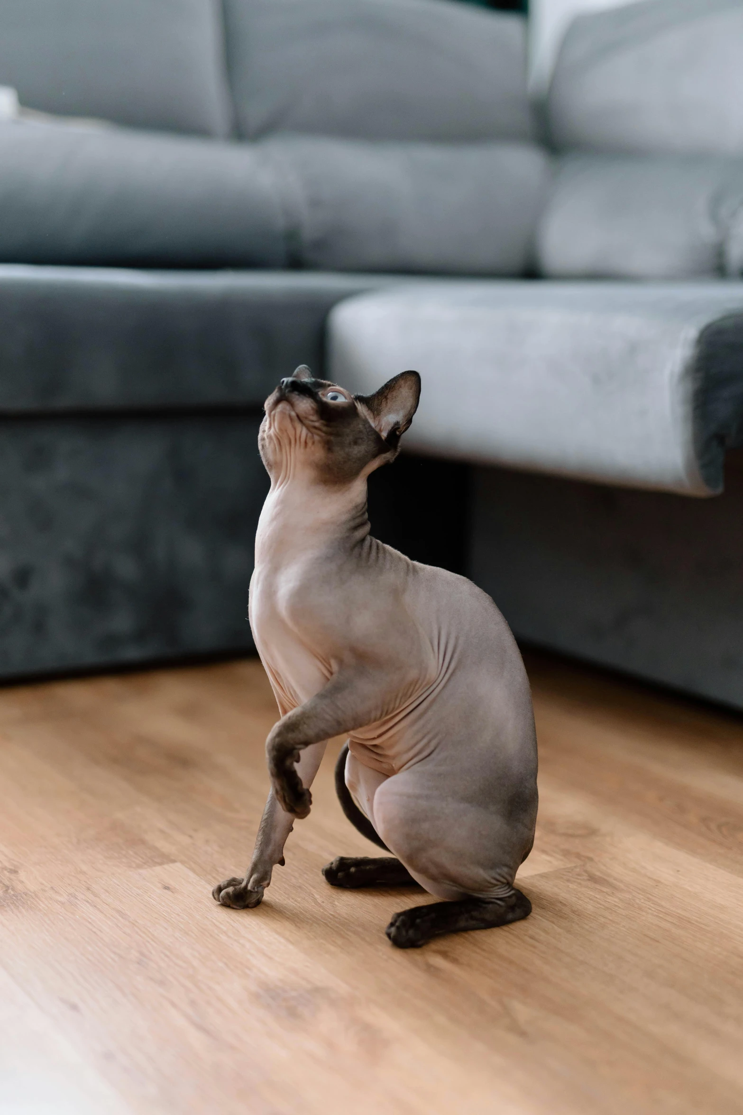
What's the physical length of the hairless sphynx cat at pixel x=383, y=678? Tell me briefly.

Approximately 40 cm.

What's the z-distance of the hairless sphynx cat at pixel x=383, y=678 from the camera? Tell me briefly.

123 cm from the camera.

